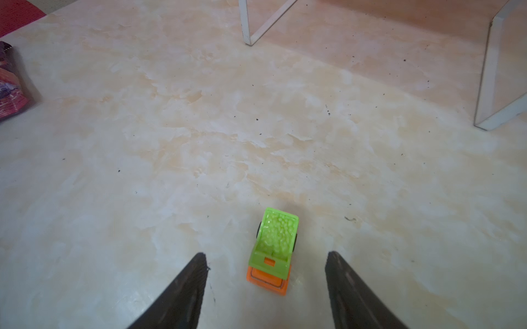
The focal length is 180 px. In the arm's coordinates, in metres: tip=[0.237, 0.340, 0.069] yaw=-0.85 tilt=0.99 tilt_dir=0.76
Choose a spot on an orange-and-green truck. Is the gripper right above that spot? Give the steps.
Orange-and-green truck: at (278, 236)
Going straight down, the gripper lands at: (267, 265)
Offset right in the image ≈ 0.007 m
Offset up in the image ≈ 0.016 m
Image right, in the arm's axes = (cos(yaw), sin(yaw)) = (cos(-0.85), sin(-0.85)) = (0.660, -0.751)
Image up, in the arm's axes = (-sin(yaw), cos(yaw)) = (0.751, 0.660)
Move = offset right · image right + offset up · image up = 0.007 · (0.660, -0.751) + 0.016 · (0.751, 0.660) = (0.017, 0.005) m
New position = tip + move = (0.237, 0.340) + (0.017, 0.005) = (0.254, 0.345) m
Length of the move = √(0.017² + 0.005²) = 0.018 m
Lined up (within 0.02 m)? 0.018 < 0.02, so yes
